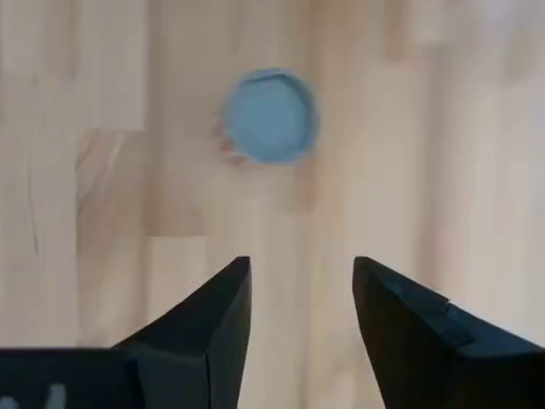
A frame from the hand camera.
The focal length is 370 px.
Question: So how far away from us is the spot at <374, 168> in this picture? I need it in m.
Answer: 0.335 metres

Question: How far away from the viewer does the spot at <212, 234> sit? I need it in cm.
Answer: 29.2 centimetres

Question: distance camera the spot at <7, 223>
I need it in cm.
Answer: 24.8 centimetres

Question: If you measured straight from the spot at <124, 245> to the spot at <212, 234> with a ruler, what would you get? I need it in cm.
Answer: 6.6 centimetres

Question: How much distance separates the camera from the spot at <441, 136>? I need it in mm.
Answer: 358 millimetres

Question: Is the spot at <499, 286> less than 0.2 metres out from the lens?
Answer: no

